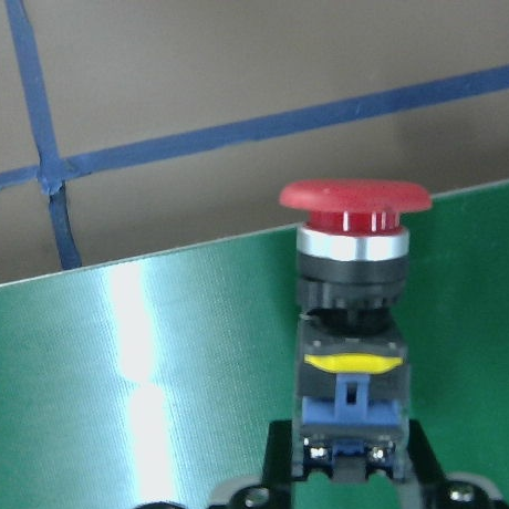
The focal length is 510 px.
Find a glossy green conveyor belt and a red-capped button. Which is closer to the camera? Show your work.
Glossy green conveyor belt: at (115, 386), depth ≈ 17.5 cm
Red-capped button: at (363, 207), depth ≈ 12.6 cm
Comparison: 12.6 < 17.5
Answer: red-capped button
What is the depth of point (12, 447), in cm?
17.9
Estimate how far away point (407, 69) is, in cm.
22.5
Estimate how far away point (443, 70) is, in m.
0.22
